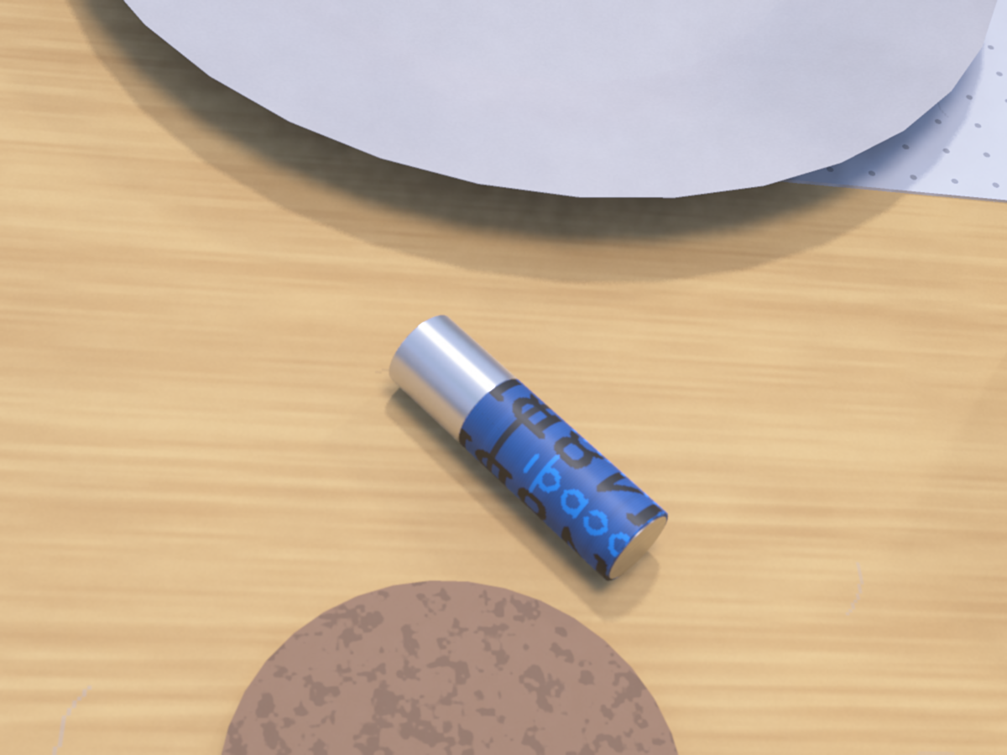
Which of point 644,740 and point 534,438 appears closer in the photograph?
point 644,740

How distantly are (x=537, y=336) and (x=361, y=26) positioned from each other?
104 millimetres

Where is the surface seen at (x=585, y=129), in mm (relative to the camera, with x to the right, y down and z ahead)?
(20, -61, 375)

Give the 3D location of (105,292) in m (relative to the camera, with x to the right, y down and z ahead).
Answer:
(-0.088, -0.019, 0.339)

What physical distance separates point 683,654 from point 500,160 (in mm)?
123

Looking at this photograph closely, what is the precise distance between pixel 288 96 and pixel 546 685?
0.15 metres

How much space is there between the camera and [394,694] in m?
0.29

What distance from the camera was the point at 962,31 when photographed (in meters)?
0.41

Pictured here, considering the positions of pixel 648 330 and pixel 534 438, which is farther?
pixel 648 330

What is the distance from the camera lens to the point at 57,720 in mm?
277

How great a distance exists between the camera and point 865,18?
42.0cm

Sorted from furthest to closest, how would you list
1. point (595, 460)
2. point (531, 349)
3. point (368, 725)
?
point (531, 349) → point (595, 460) → point (368, 725)

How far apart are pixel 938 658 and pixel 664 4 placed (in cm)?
19.9

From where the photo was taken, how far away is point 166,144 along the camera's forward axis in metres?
0.37

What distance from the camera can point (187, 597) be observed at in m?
0.30

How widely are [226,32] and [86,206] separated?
5.6 cm

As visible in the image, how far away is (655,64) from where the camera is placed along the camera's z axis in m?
0.41

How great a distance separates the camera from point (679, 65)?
0.41m

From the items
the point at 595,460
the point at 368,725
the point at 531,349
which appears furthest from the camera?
the point at 531,349

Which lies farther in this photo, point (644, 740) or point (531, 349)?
point (531, 349)

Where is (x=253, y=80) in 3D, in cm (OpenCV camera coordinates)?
(-5.9, -7.0, 35.9)

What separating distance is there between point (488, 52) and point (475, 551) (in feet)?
0.49

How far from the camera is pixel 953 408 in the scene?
1.163 feet
